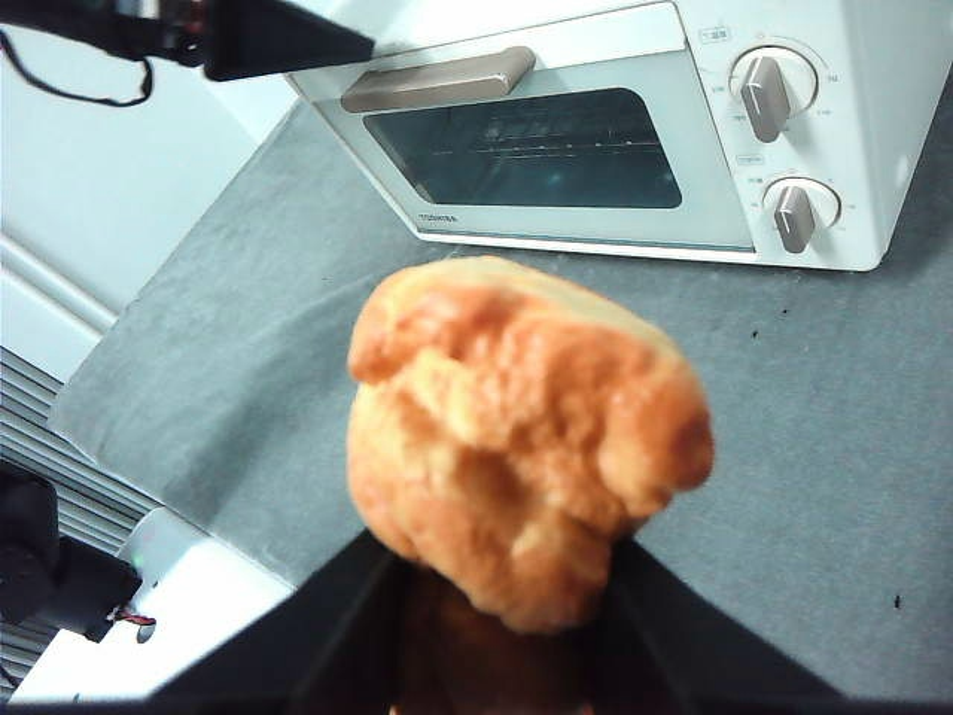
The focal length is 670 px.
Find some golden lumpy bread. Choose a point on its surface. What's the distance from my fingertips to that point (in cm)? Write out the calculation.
Where the fingertips would meet: at (493, 516), depth ≈ 12.3 cm
Golden lumpy bread: at (521, 447), depth ≈ 8.3 cm
Ahead = object depth - fingertip depth = 8.3 - 12.3 = -4.0 cm
Right of the fingertips ≈ 0.3 cm
Down from the fingertips ≈ -1.8 cm
Total distance = √(ahead² + right² + down²) = √((-4.0)² + 0.3² + (-1.8)²) = 4.4 cm
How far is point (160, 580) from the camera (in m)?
0.540
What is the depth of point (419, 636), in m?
0.093
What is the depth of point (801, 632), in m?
0.307
